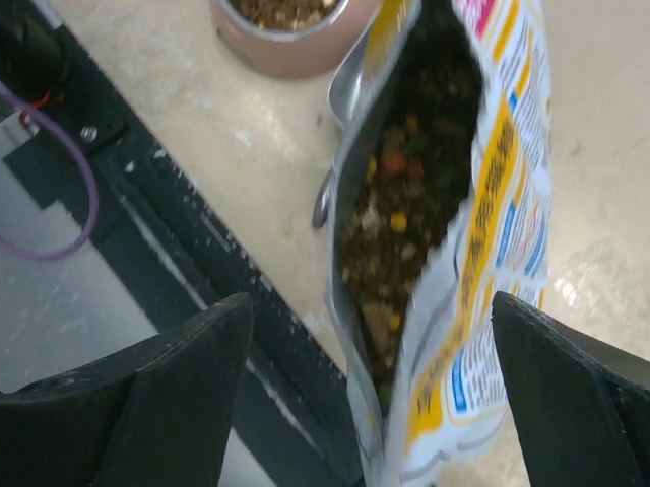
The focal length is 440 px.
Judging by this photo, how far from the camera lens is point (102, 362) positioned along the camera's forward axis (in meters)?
0.087

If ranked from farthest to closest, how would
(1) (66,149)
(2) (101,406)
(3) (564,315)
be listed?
(1) (66,149)
(3) (564,315)
(2) (101,406)

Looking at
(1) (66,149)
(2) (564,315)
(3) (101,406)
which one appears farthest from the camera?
(1) (66,149)

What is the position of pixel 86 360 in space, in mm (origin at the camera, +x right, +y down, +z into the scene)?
(-224, 112, 442)

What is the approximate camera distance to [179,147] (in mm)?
465

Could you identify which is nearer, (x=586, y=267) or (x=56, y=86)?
(x=586, y=267)

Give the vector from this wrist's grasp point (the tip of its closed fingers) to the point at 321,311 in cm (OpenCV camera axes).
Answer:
(-1.7, 4.0, 29.3)

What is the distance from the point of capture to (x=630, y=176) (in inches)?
17.11

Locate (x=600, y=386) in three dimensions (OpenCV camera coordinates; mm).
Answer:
(49, 25, 72)

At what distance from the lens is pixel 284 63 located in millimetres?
444

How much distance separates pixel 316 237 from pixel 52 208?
25.8 centimetres

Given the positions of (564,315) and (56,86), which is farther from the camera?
(56,86)

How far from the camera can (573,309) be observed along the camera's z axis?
0.425 m

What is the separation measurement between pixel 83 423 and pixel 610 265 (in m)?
0.490

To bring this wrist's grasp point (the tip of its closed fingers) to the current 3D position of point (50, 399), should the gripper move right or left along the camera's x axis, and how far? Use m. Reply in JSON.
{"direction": "left", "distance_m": 0.050}

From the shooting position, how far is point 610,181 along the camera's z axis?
43.5cm

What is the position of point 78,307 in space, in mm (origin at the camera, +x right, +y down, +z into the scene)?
(-234, 62, 447)

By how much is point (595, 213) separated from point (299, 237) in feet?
1.018

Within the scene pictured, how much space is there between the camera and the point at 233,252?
0.449 meters

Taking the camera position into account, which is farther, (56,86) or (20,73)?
(56,86)

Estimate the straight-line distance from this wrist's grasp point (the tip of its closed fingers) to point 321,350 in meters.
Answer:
0.299

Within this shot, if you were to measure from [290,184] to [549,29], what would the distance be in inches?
12.87

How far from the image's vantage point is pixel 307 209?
45.1 centimetres

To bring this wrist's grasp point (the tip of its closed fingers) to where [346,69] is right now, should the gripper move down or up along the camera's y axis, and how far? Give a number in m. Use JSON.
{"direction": "up", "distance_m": 0.207}

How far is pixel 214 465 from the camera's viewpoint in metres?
0.115

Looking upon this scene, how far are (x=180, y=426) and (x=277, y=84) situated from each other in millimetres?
422

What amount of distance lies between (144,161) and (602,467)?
469mm
